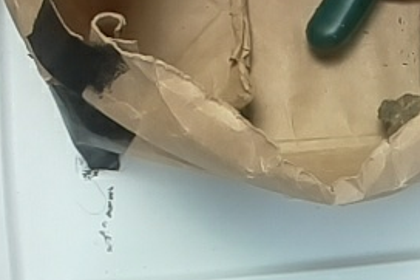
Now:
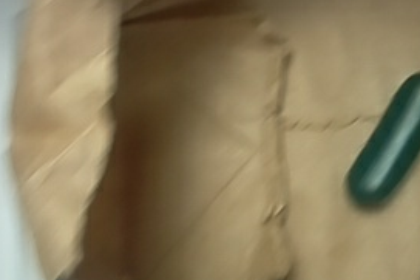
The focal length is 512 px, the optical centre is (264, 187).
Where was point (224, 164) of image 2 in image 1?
[194, 19]
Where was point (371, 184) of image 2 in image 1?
[328, 31]
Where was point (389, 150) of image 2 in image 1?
out of view
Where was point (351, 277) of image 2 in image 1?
[312, 121]
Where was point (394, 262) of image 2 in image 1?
[351, 107]
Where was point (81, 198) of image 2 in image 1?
out of view
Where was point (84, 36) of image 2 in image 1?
out of view
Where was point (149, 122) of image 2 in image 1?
out of view
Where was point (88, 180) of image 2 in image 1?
out of view
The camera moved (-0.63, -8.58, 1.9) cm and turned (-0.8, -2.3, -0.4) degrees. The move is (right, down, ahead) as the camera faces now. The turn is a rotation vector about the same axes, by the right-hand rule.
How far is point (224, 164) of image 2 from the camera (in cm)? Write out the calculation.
In image 1: (194, 19)
Lens distortion: small
Without the rotation = (194, 19) rotated by (0.8, 2.3, 0.4) degrees = (216, 11)
Shift in y = 11 - 164 = -153 px
Pixels from centre = 11 - 187 = -176 px
Depth = (focal length × move down - pixels from centre × move ahead) / shift = (512 × (-8.58) - (-176) × 1.9) / (-153) = (-4392.96 - (-334.4)) / (-153) = -4058.56 / (-153) = 26.5 cm
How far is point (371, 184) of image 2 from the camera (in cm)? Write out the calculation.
In image 1: (328, 31)
Lens distortion: small
Without the rotation = (328, 31) rotated by (0.8, 2.3, 0.4) degrees = (350, 23)
Shift in y = 23 - 184 = -161 px
Pixels from centre = 23 - 187 = -164 px
Depth = (focal length × move down - pixels from centre × move ahead) / shift = (512 × (-8.58) - (-164) × 1.9) / (-161) = (-4392.96 - (-311.6)) / (-161) = -4081.36 / (-161) = 25.4 cm
